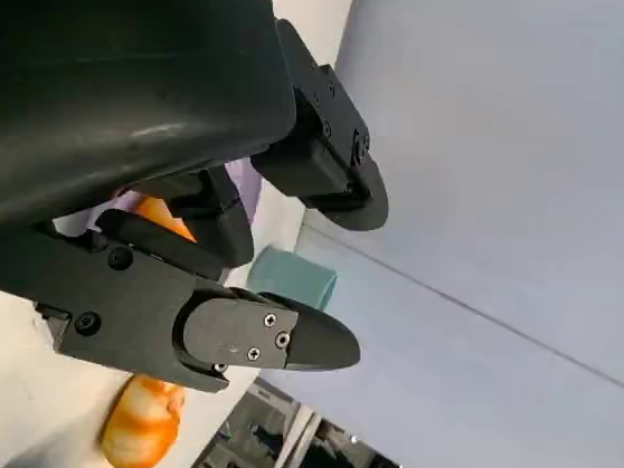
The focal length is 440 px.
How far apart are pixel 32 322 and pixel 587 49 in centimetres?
50.7

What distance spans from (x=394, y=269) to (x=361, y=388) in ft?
0.857

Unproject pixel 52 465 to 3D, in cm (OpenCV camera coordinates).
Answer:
(-19.5, 17.4, 31.8)

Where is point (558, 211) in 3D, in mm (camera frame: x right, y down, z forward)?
(276, -25, 496)

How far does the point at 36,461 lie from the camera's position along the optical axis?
296 millimetres

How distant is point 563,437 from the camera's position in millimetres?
618

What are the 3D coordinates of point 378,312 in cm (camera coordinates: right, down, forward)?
(10.2, 12.1, 67.9)

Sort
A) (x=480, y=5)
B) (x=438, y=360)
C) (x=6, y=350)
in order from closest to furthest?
(x=6, y=350)
(x=480, y=5)
(x=438, y=360)

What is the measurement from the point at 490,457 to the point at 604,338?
0.971 feet

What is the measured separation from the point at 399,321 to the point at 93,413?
44.6 centimetres

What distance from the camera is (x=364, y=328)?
2.317 feet

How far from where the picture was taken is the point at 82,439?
13.52 inches

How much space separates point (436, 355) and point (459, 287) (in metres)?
0.130

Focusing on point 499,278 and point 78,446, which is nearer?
point 78,446

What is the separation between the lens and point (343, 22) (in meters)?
0.477

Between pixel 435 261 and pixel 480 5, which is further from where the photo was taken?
pixel 435 261

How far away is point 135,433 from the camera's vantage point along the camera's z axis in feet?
1.177

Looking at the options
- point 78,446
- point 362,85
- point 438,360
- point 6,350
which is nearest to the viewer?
point 6,350

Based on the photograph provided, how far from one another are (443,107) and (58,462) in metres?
0.500

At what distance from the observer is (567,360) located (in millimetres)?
564

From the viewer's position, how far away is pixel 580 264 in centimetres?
50.9

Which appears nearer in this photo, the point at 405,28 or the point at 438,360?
the point at 405,28

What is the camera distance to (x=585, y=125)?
17.70 inches
